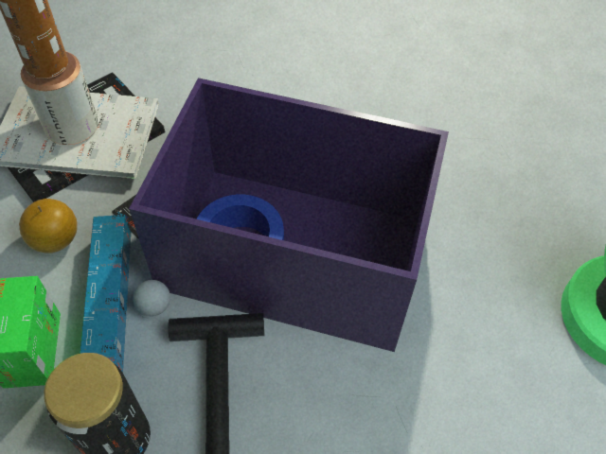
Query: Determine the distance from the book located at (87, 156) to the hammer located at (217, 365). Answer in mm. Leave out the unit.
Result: 358
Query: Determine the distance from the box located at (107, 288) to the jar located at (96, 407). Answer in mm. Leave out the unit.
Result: 215
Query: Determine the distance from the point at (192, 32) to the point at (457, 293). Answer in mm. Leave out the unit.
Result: 605
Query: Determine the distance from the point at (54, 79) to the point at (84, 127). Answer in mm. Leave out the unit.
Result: 86
